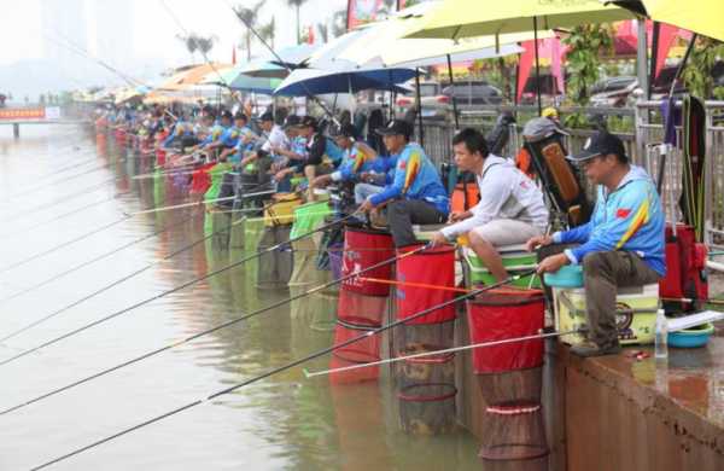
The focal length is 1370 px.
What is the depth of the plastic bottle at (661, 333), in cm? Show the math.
Edges: (661, 308), (661, 358)
True size ≈ 25.7 cm
Size in the image = 358 - 308 = 50 px
Distance = focal length * true size / size in the image = 1370 * 25.7 / 50 = 704.2 cm
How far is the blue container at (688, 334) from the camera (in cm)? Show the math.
Edges: (667, 344), (713, 332)
True size ≈ 25.6 cm
Size in the image = sqrt((713 - 667)^2 + (344 - 332)^2) = 48 px
Distance = focal length * true size / size in the image = 1370 * 25.6 / 48 = 730.7 cm
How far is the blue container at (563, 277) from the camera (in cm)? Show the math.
Edges: (543, 276), (583, 276)
True size ≈ 21.3 cm
Size in the image = 583 - 543 = 40 px
Distance = focal length * true size / size in the image = 1370 * 21.3 / 40 = 729.5 cm
